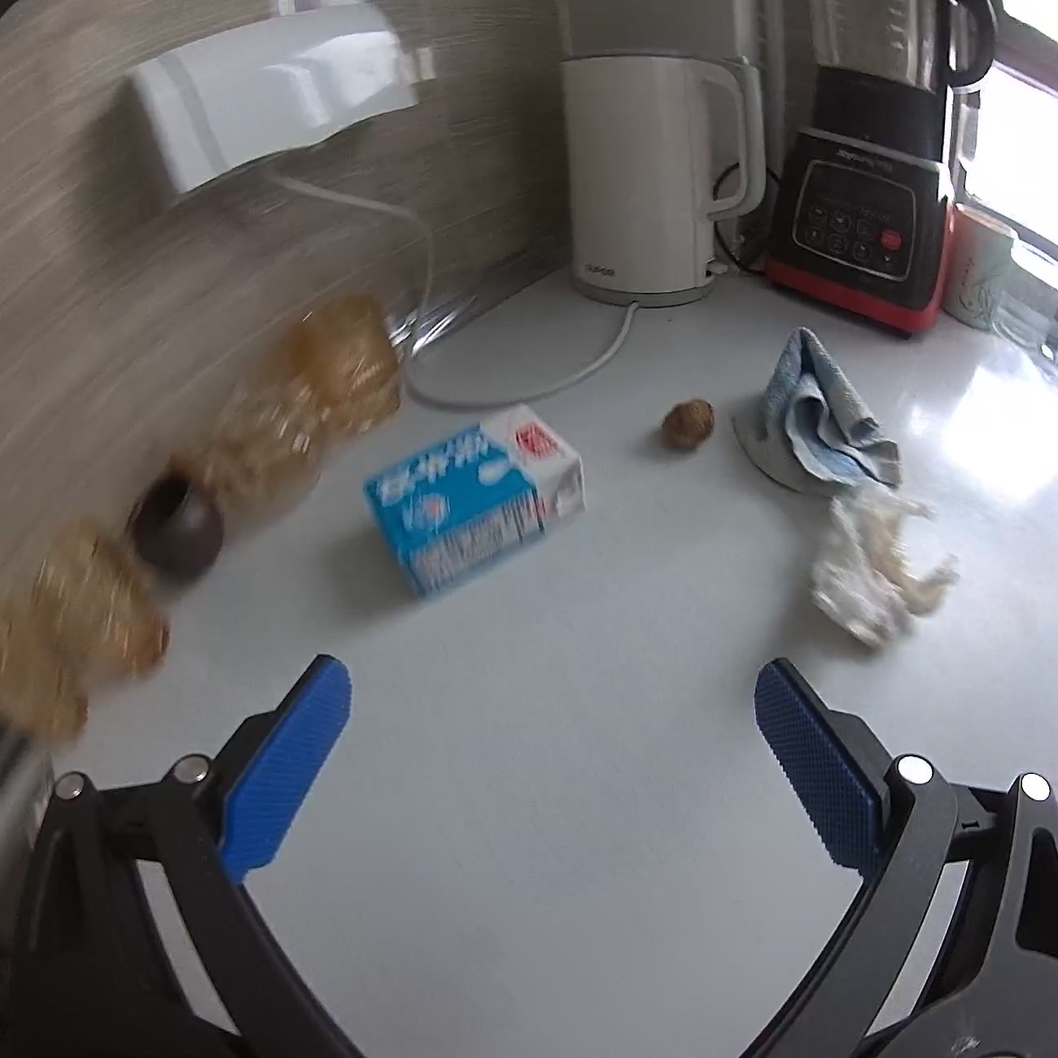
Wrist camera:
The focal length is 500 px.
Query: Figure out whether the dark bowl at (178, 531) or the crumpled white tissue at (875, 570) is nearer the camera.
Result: the crumpled white tissue
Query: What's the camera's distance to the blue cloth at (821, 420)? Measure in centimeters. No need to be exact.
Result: approximately 28cm
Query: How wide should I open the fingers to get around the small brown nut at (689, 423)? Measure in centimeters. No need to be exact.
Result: approximately 3cm
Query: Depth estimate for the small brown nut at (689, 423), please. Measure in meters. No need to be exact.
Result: approximately 0.30m
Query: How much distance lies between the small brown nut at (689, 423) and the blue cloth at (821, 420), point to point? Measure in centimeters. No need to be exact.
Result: approximately 9cm
